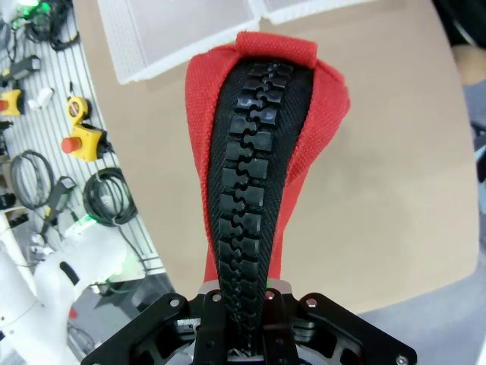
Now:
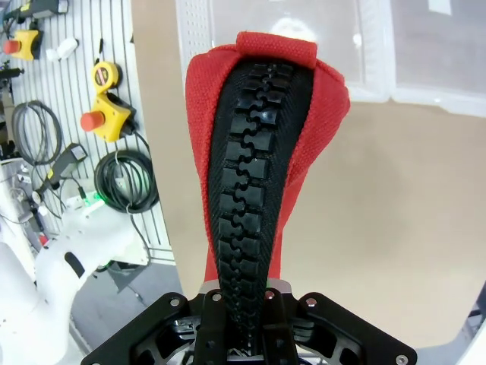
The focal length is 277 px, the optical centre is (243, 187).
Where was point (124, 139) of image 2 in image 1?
[102, 159]
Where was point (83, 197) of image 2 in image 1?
[76, 220]
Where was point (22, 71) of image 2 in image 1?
[11, 123]
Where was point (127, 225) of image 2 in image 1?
[119, 239]
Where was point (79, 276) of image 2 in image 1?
[74, 283]
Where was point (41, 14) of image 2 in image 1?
[19, 74]
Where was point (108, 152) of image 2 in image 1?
[91, 174]
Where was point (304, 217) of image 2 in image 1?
hidden
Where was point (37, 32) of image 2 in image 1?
[19, 91]
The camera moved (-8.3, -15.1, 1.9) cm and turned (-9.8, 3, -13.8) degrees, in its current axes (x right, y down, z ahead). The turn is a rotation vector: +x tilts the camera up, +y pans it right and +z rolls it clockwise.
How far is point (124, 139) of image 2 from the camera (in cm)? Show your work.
Match in image 1: (102, 159)
Lens distortion: too large to triangulate
Depth by eye ~ 56.0 cm
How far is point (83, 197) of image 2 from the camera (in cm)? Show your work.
Match in image 1: (76, 220)
Lens distortion: too large to triangulate
Depth by eye ~ 58.1 cm
